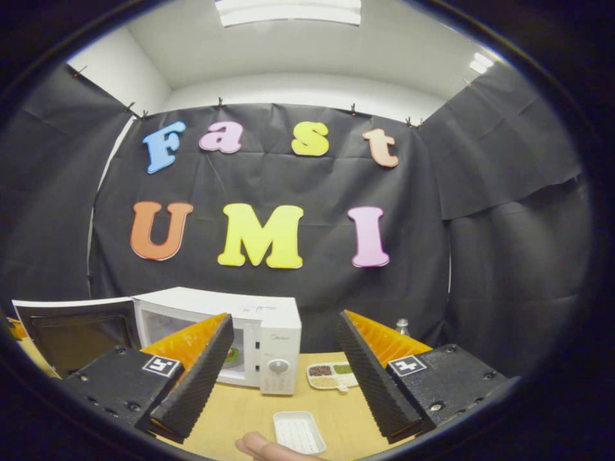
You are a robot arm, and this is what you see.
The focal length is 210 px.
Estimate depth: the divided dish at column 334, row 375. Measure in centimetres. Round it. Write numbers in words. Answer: Forty-three centimetres.
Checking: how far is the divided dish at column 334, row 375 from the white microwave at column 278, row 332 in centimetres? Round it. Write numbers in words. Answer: Twenty-eight centimetres.
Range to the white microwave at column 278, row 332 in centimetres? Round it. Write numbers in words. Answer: Thirty-five centimetres.
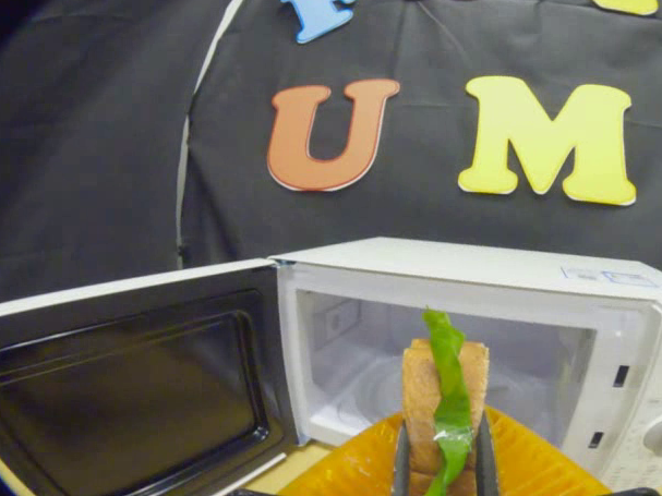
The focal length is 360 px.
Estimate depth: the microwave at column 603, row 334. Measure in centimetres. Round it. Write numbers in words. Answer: Twenty centimetres.
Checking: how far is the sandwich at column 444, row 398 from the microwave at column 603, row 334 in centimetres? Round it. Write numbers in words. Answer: Eighteen centimetres.
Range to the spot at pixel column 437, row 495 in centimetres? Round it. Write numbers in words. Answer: Nine centimetres.
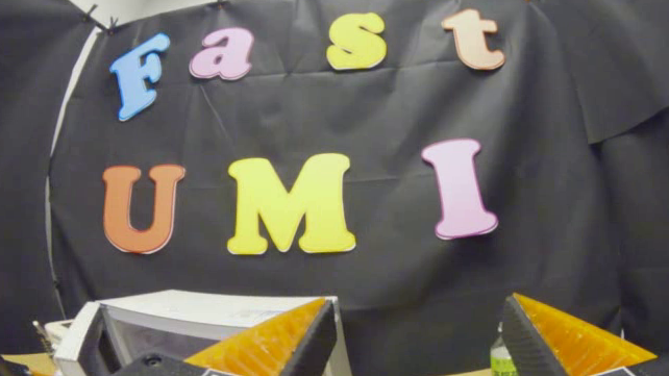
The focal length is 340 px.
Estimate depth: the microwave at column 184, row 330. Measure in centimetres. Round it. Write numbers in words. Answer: Forty-four centimetres.
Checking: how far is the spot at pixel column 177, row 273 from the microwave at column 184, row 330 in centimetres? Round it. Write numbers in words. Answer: Forty-nine centimetres.
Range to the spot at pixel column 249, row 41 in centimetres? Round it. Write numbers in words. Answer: One hundred four centimetres.
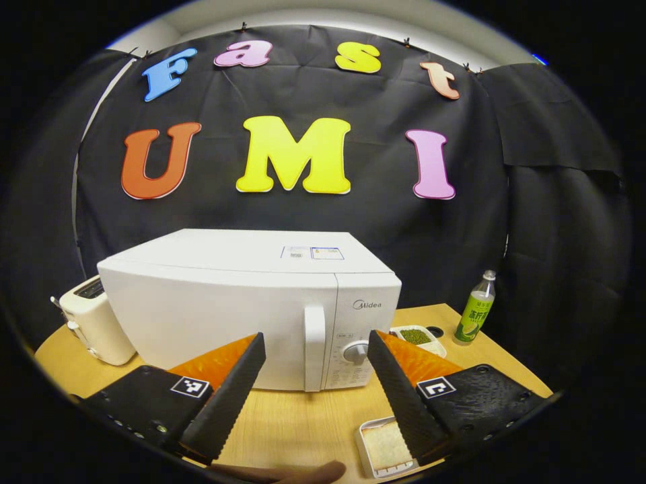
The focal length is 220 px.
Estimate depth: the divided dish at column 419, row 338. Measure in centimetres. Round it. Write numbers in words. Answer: Forty-one centimetres.
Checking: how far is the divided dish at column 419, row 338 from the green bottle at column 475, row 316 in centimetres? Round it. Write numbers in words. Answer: Fourteen centimetres.
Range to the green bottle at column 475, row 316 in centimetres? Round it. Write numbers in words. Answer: Thirty-five centimetres.
